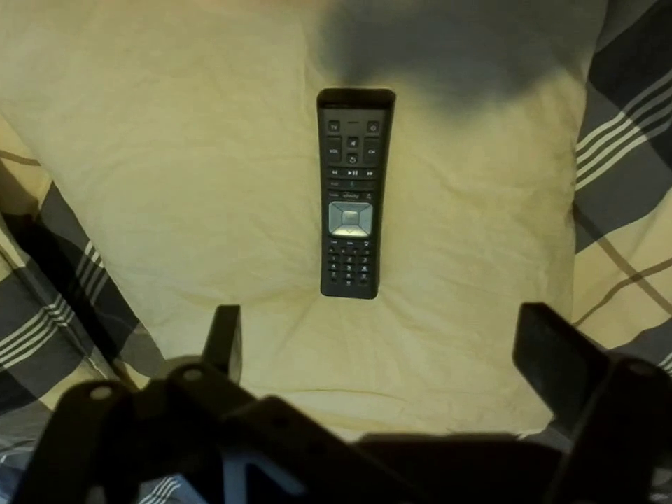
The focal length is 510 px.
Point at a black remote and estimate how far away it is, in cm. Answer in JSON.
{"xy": [350, 189], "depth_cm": 36.5}
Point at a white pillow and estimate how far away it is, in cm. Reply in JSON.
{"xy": [262, 211], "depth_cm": 41.5}
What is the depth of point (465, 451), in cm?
9.3
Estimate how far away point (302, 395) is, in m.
0.55
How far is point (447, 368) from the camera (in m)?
0.50
